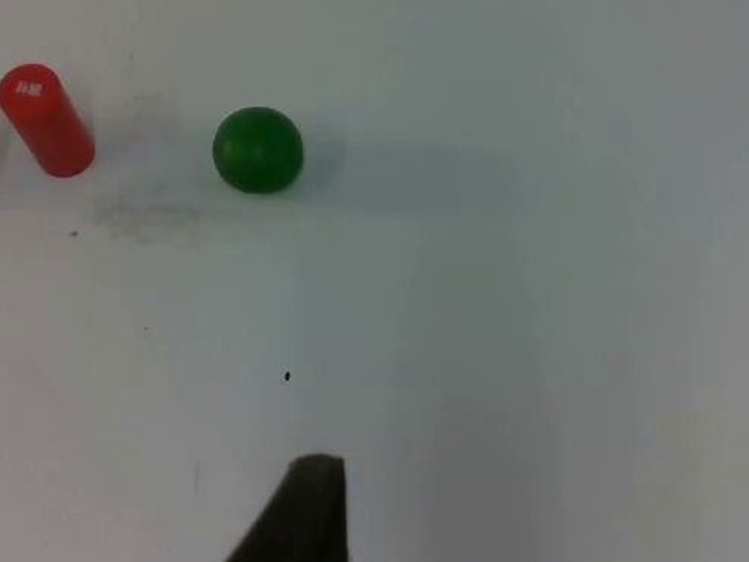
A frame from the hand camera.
will need to grip the cylinder seen at <34, 102>, how wide is it
Report lengths in cm. Just the number. 2.7
Can you estimate how long the cylinder seen at <34, 102> is? Report lengths in cm. Just the number. 6.3
How much distance separates the camera from the cylinder seen at <34, 102>? Report lengths in cm. Just the number. 42.7
